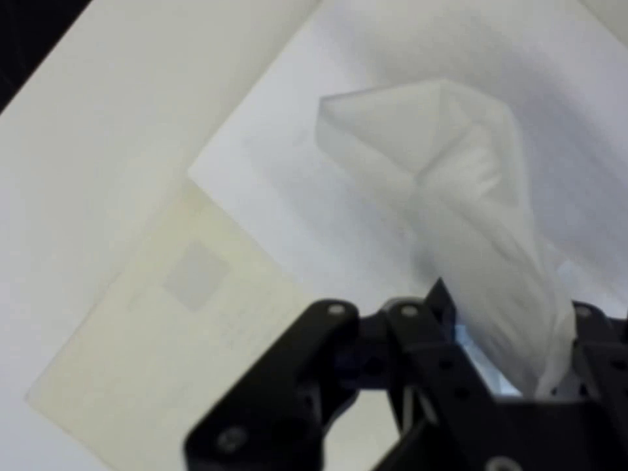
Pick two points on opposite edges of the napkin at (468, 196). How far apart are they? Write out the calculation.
Actual size ~ 8.9 cm
Opposite edges: (382, 88), (576, 330)
Apparent size = sqrt((576 - 382)**2 + (330 - 88)**2) = 310 px
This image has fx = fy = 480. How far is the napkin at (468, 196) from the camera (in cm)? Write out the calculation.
Distance from the camera = focal length * actual size / apparent size = 480 * 8.9 / 310 = 13.8 cm
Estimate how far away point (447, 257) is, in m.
0.14
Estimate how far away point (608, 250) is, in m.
0.18
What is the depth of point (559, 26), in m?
0.17
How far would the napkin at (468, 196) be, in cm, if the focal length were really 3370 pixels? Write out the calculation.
Distance from the camera = focal length * actual size / apparent size = 3370 * 8.9 / 310 = 96.8 cm
